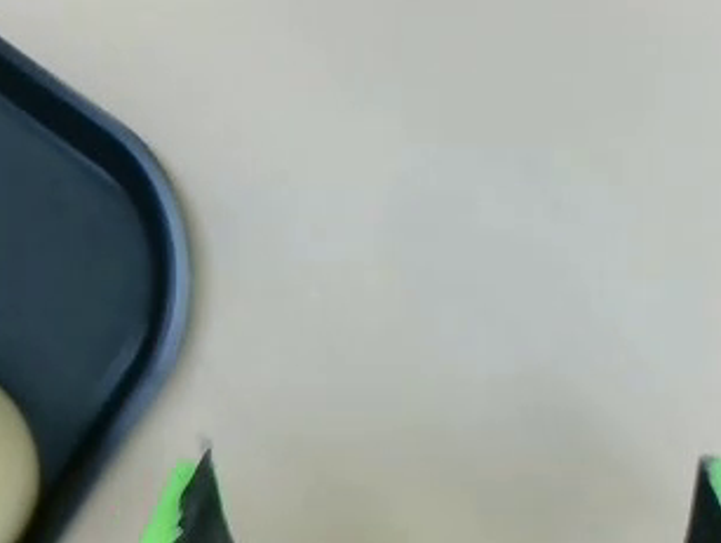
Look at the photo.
Operator: Say how far the surface at (372, 198) is from the surface at (524, 530).
Robot: 111mm
Operator: In this picture, how far from the camera is the surface at (487, 198)?
Robot: 258mm
Operator: Find the depth of the surface at (524, 530).
Robot: 248mm
Operator: Compute the norm of the vector from the surface at (515, 31) to the surface at (71, 151).
Robot: 146mm
Operator: The surface at (487, 198) to the surface at (282, 525), how far?
Robot: 117mm
Operator: From the camera's point of view, is the surface at (120, 325) more than 400mm away? (yes/no)
Robot: no
